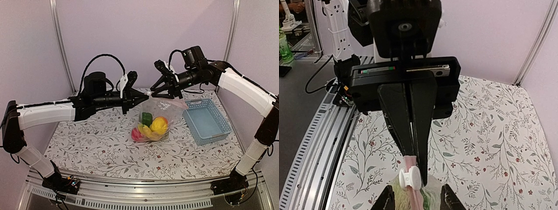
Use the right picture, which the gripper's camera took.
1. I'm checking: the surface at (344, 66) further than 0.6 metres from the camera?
No.
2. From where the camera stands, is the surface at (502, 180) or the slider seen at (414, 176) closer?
Should be the slider seen at (414, 176).
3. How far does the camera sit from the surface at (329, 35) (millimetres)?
Estimated at 665 millimetres.
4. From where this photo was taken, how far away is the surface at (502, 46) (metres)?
Somewhere near 0.656 metres.
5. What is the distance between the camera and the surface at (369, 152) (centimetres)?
44.4 centimetres or so.
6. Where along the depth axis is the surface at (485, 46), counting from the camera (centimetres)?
Depth: 66.7 centimetres.
